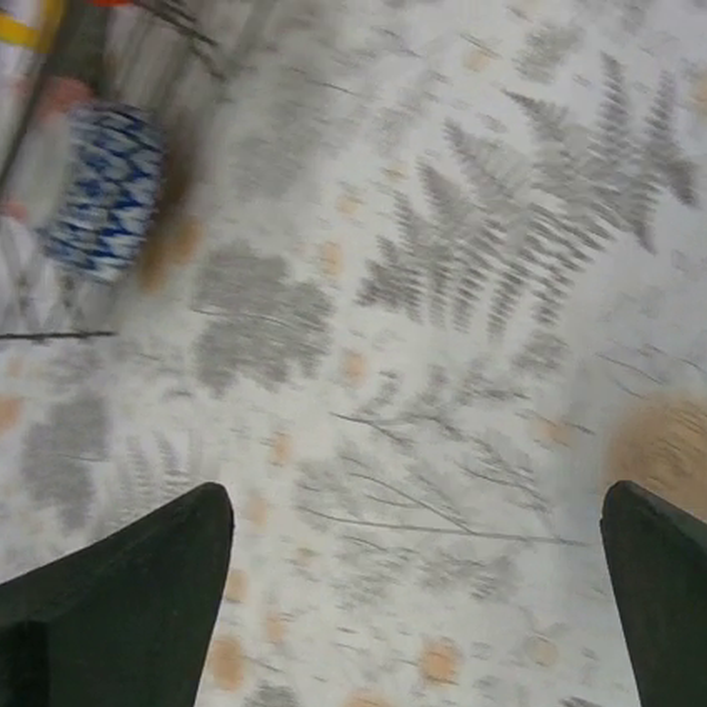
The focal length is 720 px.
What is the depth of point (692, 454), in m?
0.223
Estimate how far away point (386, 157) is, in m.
0.331
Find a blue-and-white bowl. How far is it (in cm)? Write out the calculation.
Position in the image: (104, 187)
Endpoints: (79, 277), (129, 106)
Span in the image = √((129 − 79)² + (277 − 106)²) = 178 px
Actual span ≈ 10.5 cm
Depth = focal length × actual span ÷ span in the image = 720 × 10.5 ÷ 178 = 42.5 cm
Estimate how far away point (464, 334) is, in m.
0.288
